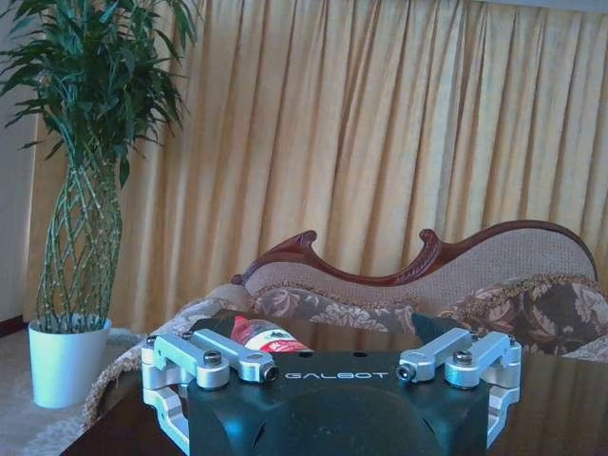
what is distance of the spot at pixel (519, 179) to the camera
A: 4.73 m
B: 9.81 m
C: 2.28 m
C

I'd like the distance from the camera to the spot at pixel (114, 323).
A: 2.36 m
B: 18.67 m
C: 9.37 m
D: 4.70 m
A

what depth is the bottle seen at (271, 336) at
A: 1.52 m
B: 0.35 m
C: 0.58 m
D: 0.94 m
B

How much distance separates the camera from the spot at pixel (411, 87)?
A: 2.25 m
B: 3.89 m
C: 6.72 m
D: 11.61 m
A

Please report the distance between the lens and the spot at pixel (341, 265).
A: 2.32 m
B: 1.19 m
A

